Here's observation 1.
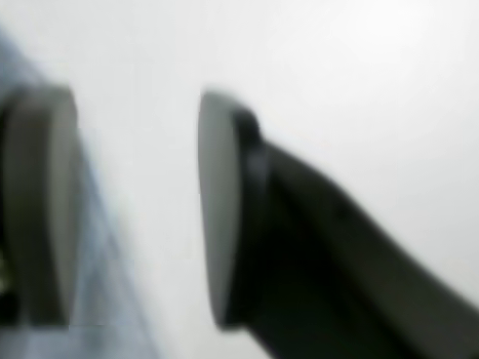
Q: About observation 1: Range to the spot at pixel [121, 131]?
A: The depth is 16.3 centimeters.
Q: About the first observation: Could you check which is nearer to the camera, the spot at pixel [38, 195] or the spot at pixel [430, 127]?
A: The spot at pixel [38, 195], it seems.
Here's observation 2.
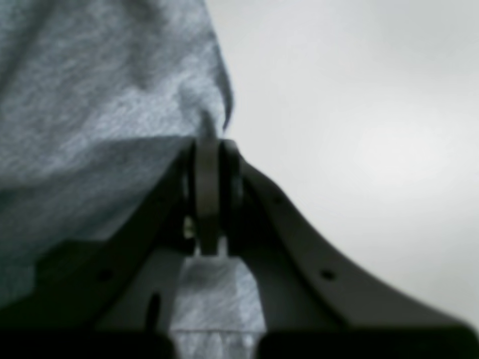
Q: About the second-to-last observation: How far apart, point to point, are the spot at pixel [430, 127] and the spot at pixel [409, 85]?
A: About 1.6 centimeters, straight-line.
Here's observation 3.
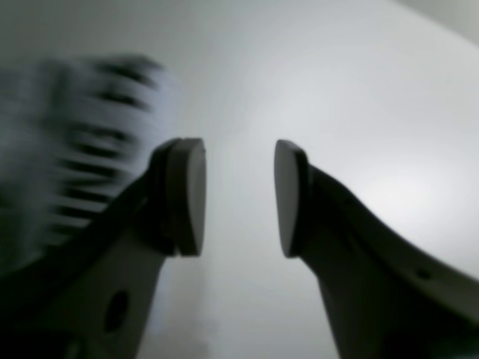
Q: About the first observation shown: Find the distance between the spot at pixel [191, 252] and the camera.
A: 17.3 centimeters from the camera.
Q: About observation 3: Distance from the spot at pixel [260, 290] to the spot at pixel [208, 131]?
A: approx 15.1 centimeters
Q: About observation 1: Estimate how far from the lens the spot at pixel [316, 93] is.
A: About 18.7 centimeters.
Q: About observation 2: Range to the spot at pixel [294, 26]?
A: 11.3 centimeters.
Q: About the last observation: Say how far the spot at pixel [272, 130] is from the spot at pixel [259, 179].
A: Estimated: 5.4 centimeters.
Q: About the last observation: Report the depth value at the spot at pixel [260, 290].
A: Somewhere near 24.1 centimeters.
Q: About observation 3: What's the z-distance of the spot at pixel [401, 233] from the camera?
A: Maybe 29.6 centimeters.
